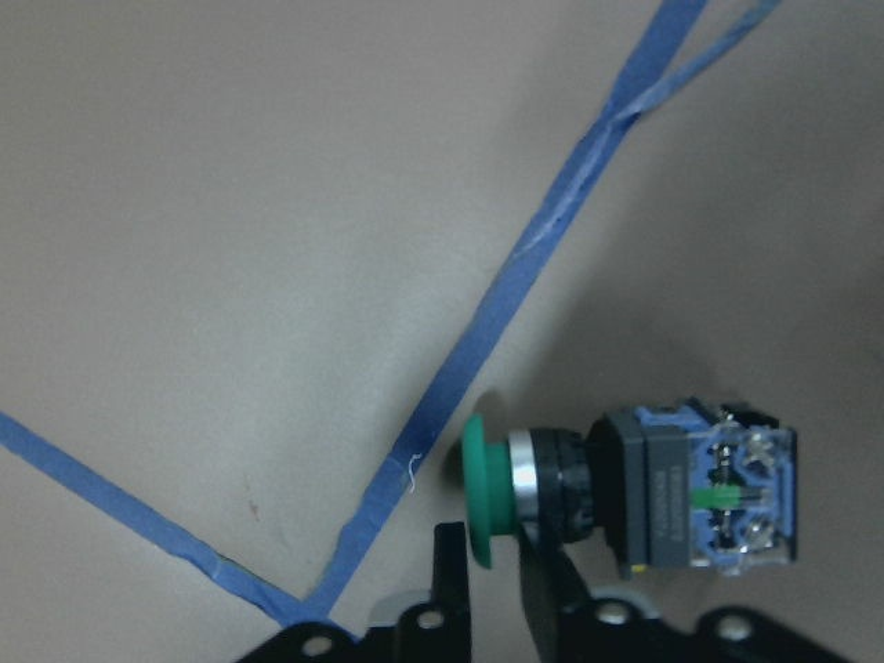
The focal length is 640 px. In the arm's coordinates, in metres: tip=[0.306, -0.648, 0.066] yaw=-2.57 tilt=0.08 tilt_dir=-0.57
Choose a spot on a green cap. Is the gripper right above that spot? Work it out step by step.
Green cap: pixel (486, 462)
Spot straight below the gripper: (493, 541)
Gap right in the image: about -0.002 m
Gap up in the image: about 0.020 m
Image right, in the arm's axes = (cos(yaw), sin(yaw)) = (cos(-2.57), sin(-2.57)) = (-0.841, -0.541)
Image up, in the arm's axes = (-sin(yaw), cos(yaw)) = (0.541, -0.841)
Move = gap right * image right + gap up * image up = -0.002 * (-0.841, -0.541) + 0.020 * (0.541, -0.841) = (0.013, -0.016) m
Target = tip + move = (0.306, -0.648) + (0.013, -0.016) = (0.319, -0.664) m
Distance to move = sqrt(0.013^2 + (-0.016)^2) = 0.021 m
Lined up (within 0.02 m)? 0.021 >= 0.02, so no
